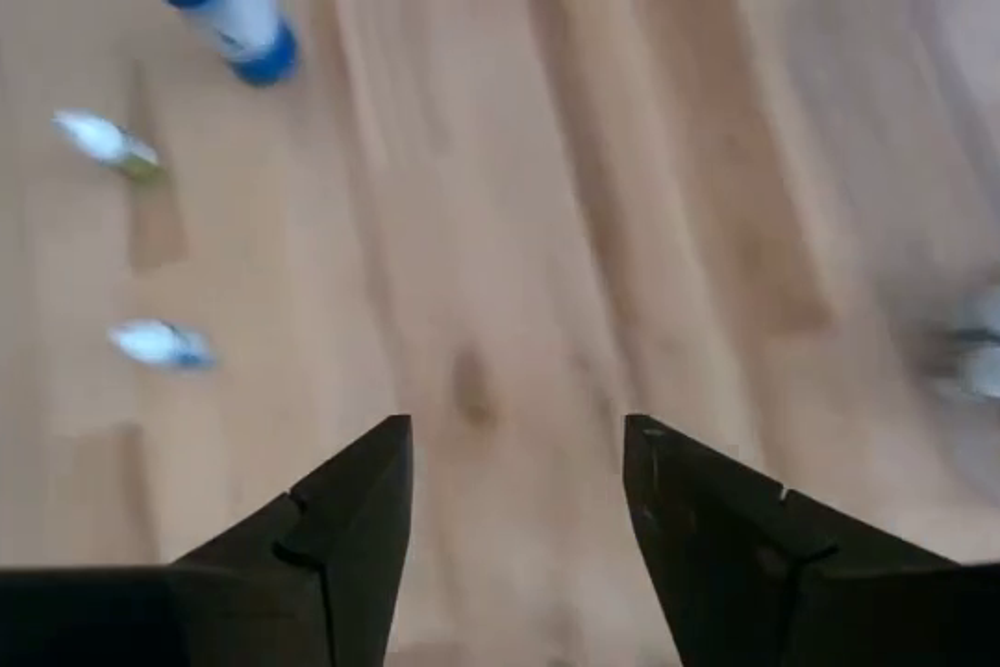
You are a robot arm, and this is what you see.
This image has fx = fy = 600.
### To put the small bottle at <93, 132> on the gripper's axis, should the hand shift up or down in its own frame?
up

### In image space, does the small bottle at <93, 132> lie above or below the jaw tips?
above

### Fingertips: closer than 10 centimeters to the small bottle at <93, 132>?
no

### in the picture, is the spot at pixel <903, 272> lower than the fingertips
no

